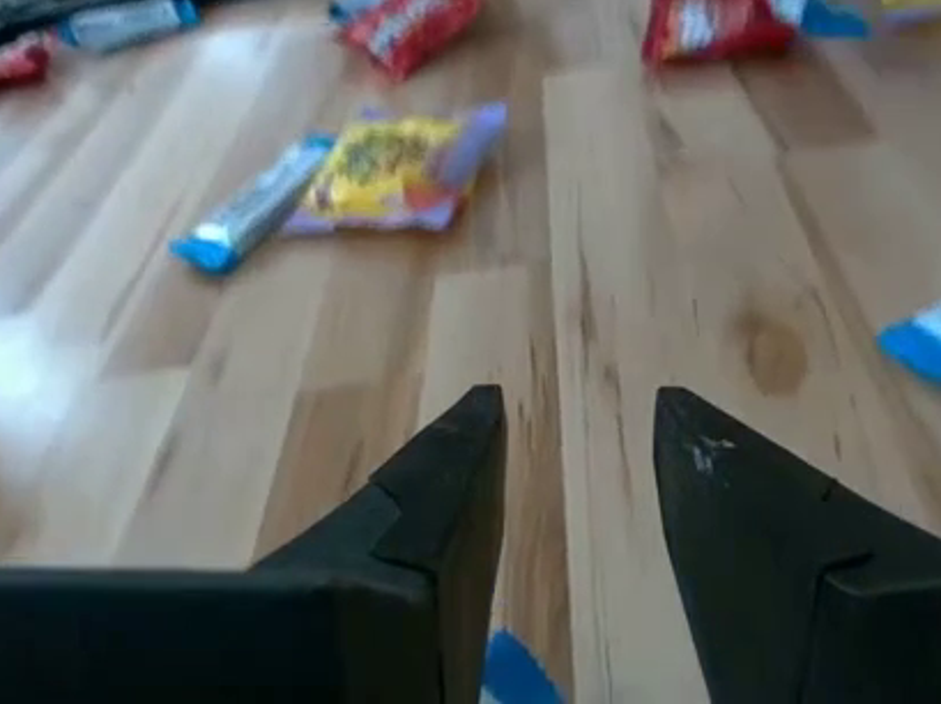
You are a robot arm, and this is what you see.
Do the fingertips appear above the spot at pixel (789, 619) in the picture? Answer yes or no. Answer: Yes.
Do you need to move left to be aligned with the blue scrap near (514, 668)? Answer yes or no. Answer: yes
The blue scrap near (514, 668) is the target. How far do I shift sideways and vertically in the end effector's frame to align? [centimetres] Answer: Move 1.1 centimetres left and 7.1 centimetres down.
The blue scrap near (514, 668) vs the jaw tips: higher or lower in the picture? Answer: The blue scrap near (514, 668) is lower in the picture.
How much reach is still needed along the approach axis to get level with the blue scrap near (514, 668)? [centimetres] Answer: 2.3 centimetres or so.
